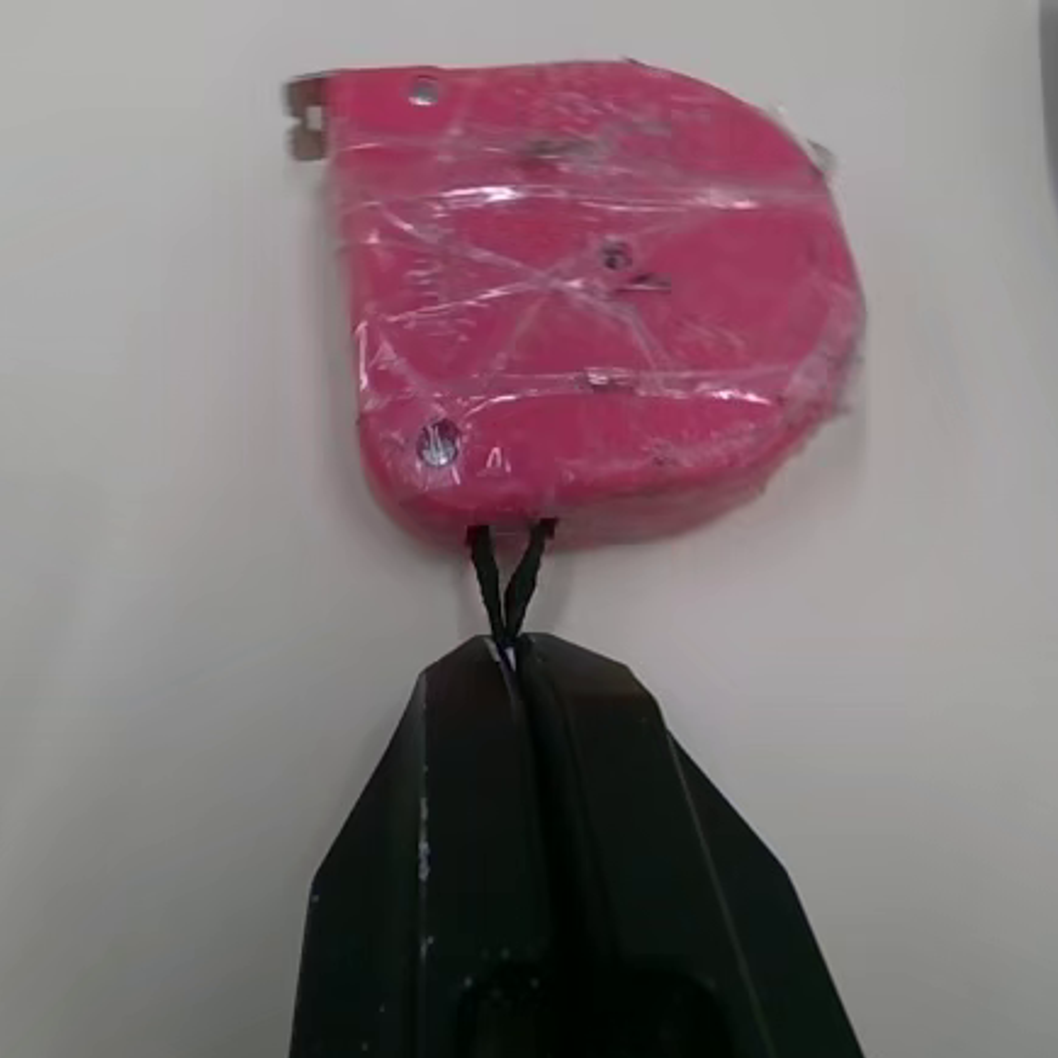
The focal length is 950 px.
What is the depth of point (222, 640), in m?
0.10
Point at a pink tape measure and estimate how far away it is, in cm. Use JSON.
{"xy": [597, 293], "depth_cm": 10.3}
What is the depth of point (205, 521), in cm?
10.5
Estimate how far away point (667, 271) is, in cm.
10.5
